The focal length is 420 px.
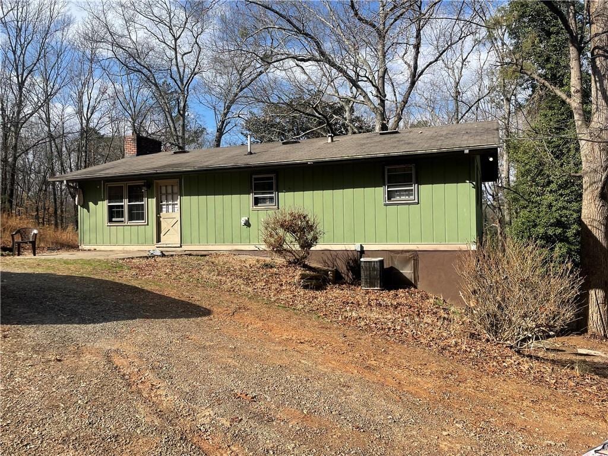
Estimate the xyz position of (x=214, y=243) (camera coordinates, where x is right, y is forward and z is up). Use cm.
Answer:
(-270, 1273, -46)

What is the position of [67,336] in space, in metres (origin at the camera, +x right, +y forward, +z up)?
(-2.93, 5.22, -1.35)

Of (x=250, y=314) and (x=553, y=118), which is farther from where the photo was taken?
(x=553, y=118)

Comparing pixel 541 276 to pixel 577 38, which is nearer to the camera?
pixel 541 276

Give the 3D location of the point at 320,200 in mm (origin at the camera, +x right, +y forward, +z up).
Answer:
(471, 11719, 752)

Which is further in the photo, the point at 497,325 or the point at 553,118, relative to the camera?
the point at 553,118

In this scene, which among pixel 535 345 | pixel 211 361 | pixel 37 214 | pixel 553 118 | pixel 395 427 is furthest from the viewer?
pixel 37 214

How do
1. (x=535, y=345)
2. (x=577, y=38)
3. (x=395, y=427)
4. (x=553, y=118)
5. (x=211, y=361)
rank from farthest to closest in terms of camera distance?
(x=553, y=118) → (x=577, y=38) → (x=535, y=345) → (x=211, y=361) → (x=395, y=427)

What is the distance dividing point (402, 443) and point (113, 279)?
7.56 metres

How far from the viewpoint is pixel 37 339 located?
5000 mm

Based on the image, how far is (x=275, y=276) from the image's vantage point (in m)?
10.1

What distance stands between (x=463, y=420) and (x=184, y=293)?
592cm

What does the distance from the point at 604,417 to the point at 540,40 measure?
16126 mm

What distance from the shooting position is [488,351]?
22.1 ft

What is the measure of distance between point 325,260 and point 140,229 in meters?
6.21

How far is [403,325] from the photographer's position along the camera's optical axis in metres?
7.99

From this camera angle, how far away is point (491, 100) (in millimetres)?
21859

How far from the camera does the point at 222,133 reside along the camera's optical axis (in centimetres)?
2759

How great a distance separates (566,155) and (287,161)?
381 inches

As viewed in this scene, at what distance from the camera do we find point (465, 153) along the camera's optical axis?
9.84 m

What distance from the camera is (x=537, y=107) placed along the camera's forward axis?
1838 centimetres

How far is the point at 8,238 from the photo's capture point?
16344 millimetres

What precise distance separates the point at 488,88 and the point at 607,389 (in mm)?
19262
